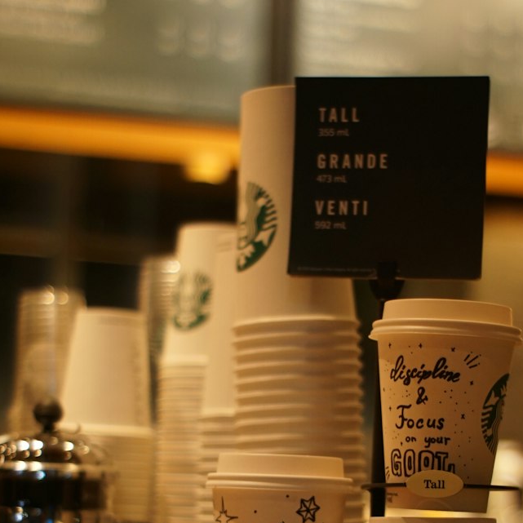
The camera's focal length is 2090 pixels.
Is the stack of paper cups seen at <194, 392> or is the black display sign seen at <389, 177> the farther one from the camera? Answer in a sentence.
I'd go with the stack of paper cups.
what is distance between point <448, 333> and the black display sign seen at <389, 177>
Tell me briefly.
Around 14cm, point to point.
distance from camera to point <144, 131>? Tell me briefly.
245cm, roughly.
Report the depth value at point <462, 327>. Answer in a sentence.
The depth is 128cm.
